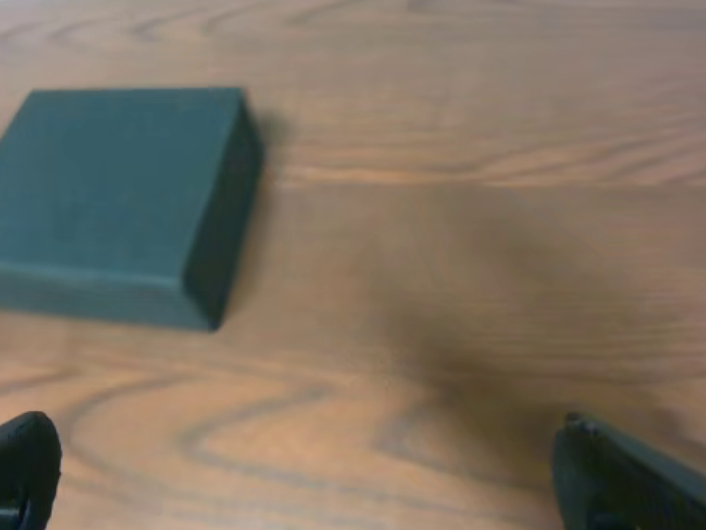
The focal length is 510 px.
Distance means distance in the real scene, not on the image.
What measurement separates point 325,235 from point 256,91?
197 millimetres

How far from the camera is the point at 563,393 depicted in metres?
0.349

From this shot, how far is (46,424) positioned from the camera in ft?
0.288

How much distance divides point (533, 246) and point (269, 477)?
0.260 meters

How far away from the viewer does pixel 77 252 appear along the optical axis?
1.069 ft

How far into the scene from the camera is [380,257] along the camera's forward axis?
1.346ft

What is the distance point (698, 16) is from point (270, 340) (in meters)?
0.523

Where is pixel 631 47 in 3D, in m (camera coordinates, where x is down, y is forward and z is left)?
(-0.209, 0.514, -0.267)

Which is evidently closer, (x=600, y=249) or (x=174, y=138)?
(x=174, y=138)

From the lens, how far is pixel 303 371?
36.5 centimetres

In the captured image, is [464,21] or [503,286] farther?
[464,21]

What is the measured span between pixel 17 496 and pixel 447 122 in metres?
0.458

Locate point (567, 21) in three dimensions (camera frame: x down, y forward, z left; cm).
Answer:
(-25.0, 54.0, -21.8)

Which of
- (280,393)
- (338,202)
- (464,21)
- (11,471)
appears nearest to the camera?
(11,471)

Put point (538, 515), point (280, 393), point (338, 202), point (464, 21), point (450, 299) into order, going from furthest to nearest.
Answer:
point (464, 21)
point (338, 202)
point (450, 299)
point (280, 393)
point (538, 515)

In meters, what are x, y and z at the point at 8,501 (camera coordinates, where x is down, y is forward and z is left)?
(0.038, 0.076, 0.055)

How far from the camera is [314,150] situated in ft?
1.545

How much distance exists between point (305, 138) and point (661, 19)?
0.375m

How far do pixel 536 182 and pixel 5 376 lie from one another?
45.8 cm

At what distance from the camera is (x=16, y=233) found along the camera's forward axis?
33.7 cm

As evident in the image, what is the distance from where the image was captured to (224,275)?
0.385 meters

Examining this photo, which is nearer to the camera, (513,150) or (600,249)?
(600,249)

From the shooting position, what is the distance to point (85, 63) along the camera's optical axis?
0.563 meters
